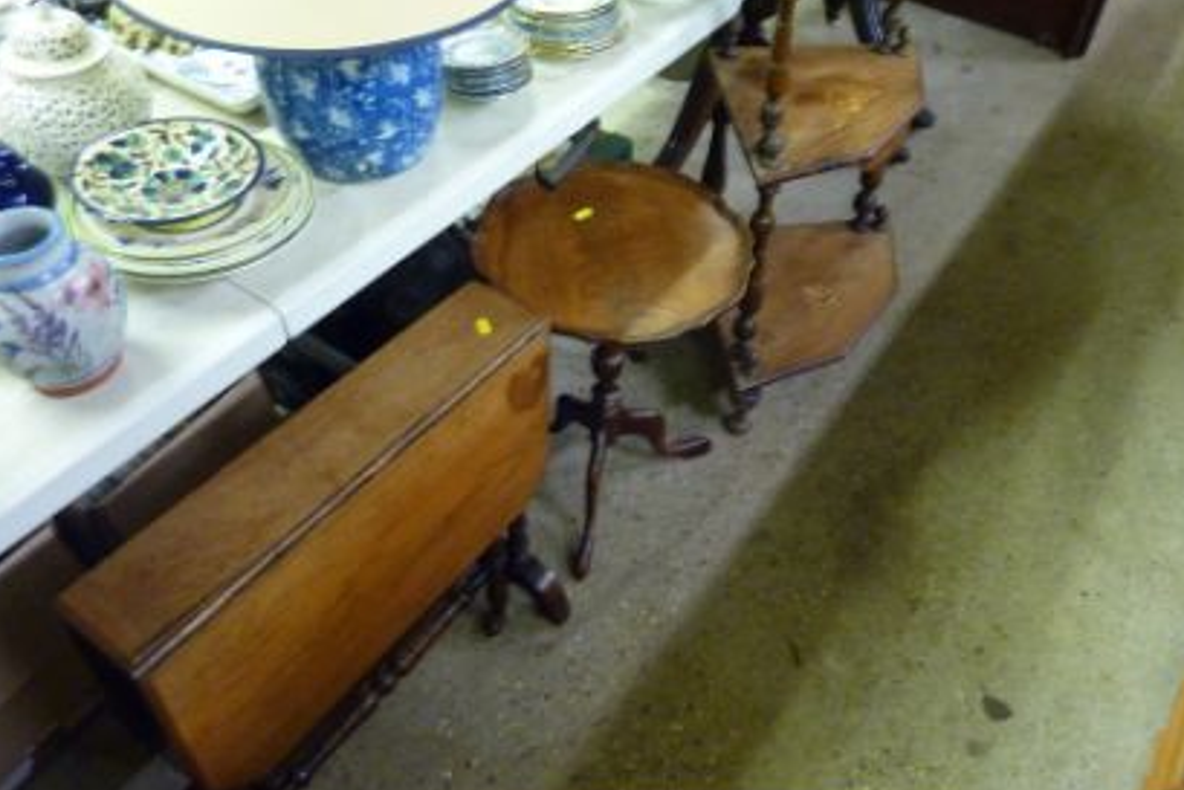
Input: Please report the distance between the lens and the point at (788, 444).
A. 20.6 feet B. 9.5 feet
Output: B.
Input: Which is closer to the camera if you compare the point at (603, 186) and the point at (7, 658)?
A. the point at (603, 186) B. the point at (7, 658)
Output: B.
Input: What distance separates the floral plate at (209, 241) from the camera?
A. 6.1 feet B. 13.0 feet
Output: A.
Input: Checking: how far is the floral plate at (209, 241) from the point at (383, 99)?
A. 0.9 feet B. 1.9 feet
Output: A.
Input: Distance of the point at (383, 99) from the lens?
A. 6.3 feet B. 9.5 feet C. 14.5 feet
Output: A.
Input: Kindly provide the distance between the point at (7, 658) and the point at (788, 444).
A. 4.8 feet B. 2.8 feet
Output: A.
